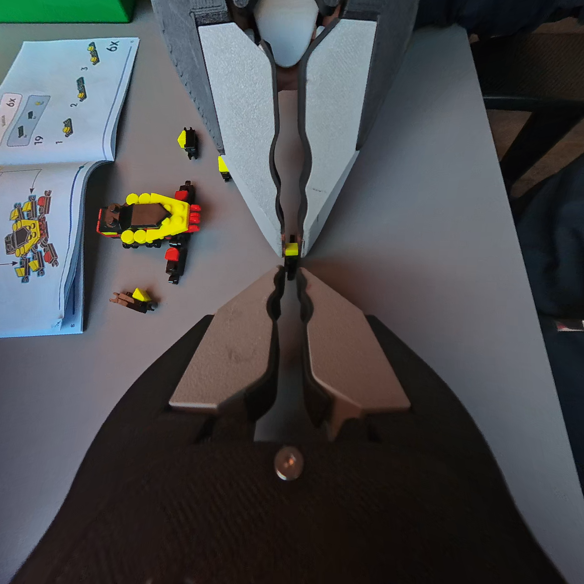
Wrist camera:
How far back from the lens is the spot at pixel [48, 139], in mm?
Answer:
About 184 millimetres from the camera.
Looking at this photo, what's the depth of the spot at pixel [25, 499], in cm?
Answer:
12.9 centimetres.
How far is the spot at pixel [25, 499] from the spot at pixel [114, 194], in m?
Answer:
The distance is about 0.186 metres.
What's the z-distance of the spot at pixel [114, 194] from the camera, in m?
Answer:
I'd say 0.177 metres.
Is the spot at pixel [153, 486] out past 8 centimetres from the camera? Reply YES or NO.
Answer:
NO
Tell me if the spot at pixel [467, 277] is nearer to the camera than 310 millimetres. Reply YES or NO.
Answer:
YES
